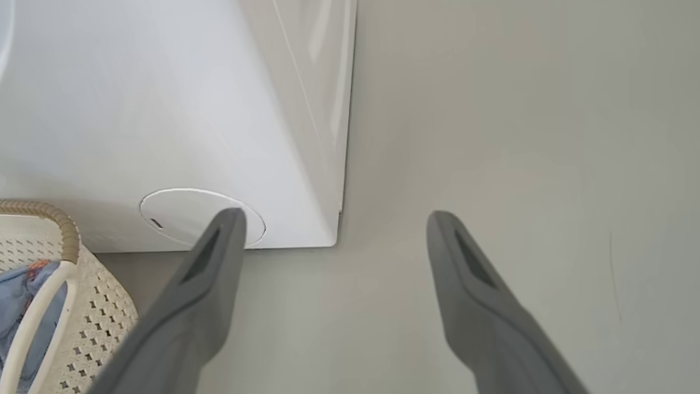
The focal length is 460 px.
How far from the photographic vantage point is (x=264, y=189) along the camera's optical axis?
356 mm

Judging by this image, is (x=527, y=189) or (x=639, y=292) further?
(x=527, y=189)

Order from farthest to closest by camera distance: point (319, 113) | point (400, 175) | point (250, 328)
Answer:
point (400, 175), point (250, 328), point (319, 113)

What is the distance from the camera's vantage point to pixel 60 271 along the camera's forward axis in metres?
0.306

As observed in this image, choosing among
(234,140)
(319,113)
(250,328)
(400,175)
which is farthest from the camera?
(400,175)

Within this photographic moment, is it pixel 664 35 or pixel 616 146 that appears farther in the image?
pixel 664 35

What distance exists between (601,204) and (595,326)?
0.112m

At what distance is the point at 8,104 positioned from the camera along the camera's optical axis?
273mm

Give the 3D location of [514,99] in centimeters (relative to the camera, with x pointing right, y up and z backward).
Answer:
(18.2, 10.9, -50.9)

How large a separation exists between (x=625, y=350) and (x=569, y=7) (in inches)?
16.26

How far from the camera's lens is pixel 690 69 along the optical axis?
0.486 meters

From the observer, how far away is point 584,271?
399 mm

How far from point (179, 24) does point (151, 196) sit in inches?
7.47

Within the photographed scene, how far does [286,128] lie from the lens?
0.291 m

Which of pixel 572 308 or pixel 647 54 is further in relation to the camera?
pixel 647 54

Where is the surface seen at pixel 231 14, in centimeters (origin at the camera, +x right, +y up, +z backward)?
(-5.8, 9.0, -21.4)

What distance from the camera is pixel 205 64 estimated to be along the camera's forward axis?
24.2cm

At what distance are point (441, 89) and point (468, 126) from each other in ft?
0.211

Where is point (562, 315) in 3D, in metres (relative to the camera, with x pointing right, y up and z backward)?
(0.168, -0.092, -0.384)

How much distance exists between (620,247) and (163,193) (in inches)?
15.08

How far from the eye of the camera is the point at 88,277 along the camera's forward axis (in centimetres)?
34.0

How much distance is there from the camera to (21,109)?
27.8cm

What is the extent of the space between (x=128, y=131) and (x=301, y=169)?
12.2 centimetres
